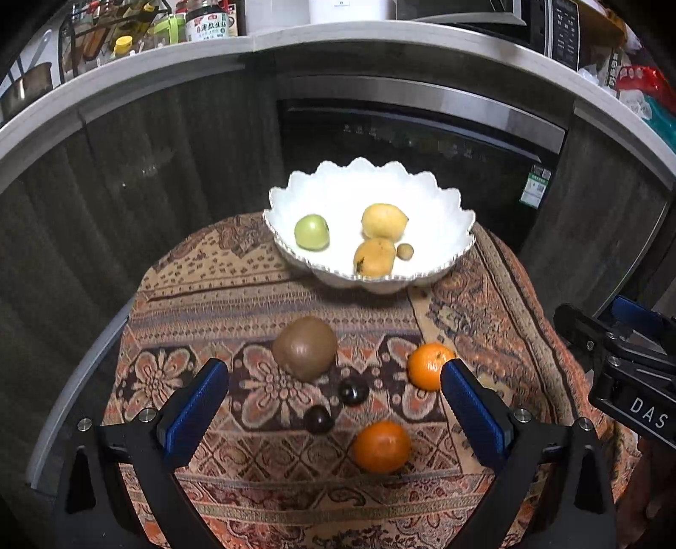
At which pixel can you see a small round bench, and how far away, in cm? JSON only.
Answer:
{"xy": [231, 302], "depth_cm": 30.5}

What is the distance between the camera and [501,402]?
70mm

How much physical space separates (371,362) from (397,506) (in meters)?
0.15

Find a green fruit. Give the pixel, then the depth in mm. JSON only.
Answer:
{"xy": [312, 233], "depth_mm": 333}

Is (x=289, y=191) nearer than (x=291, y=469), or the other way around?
(x=291, y=469)

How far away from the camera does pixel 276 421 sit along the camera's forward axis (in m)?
0.21

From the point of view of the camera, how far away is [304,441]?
0.645 ft

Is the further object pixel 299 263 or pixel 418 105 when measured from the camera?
pixel 418 105

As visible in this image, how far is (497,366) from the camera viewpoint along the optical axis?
23.8cm

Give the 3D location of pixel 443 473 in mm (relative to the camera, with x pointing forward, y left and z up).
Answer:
(167, -95, -174)

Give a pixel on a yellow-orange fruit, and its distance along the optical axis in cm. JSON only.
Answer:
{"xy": [374, 257], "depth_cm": 29.8}

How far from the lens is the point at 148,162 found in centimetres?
32.2

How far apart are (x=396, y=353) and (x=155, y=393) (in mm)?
269

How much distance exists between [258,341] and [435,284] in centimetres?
22.8

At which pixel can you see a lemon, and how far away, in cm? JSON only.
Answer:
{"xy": [383, 221], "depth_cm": 33.8}

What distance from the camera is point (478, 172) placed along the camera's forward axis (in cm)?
42.1

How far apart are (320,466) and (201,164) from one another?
0.52m

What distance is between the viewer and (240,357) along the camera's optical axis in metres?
0.25

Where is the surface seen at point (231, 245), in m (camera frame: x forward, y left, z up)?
(0.385, 0.167, 0.048)

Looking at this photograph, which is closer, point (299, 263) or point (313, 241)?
point (299, 263)

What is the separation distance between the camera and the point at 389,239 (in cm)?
34.8
